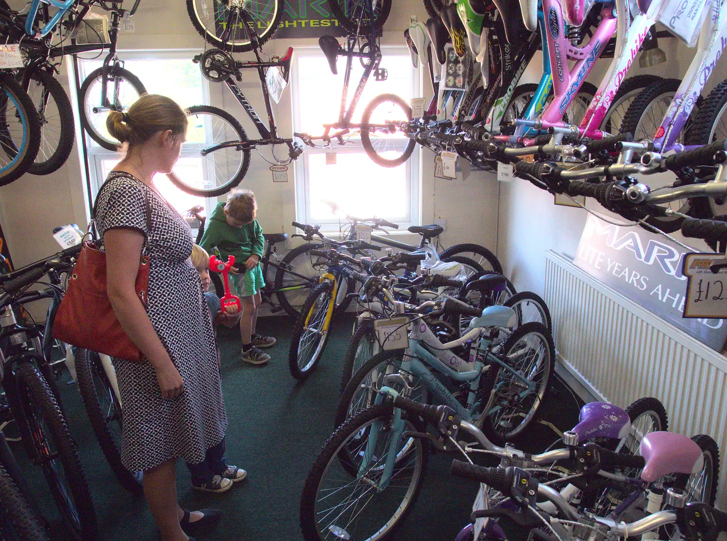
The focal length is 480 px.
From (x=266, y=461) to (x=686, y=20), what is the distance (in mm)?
2386

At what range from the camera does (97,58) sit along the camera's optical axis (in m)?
3.72

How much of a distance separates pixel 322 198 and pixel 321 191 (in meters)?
0.23

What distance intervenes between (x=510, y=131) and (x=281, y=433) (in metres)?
1.83

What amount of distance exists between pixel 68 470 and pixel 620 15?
2.48 metres

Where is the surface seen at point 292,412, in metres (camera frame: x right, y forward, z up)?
(-0.39, 2.67, -0.79)

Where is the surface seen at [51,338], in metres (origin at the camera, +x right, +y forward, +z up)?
(-1.65, 2.54, -0.36)

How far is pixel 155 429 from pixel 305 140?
2.61m

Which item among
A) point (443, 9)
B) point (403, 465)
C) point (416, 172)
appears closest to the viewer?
point (403, 465)

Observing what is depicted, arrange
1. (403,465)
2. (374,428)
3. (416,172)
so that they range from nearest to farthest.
(374,428) < (403,465) < (416,172)

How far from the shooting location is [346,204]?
4.23 metres

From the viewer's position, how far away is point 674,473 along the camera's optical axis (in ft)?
4.15

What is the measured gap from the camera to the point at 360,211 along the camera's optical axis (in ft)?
13.9

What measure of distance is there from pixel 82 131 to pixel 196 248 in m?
2.83

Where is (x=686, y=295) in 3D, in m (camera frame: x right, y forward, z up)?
(0.81, 1.21, -0.06)

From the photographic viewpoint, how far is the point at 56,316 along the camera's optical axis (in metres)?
1.32

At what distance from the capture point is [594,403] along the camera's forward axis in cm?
126

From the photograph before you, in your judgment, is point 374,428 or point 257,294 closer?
point 374,428

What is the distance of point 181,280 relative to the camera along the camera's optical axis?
141cm

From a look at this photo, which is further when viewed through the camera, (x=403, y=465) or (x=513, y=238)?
(x=513, y=238)

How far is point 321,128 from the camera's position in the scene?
3998 millimetres

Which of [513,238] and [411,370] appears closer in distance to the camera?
[411,370]

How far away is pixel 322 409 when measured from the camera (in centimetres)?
269
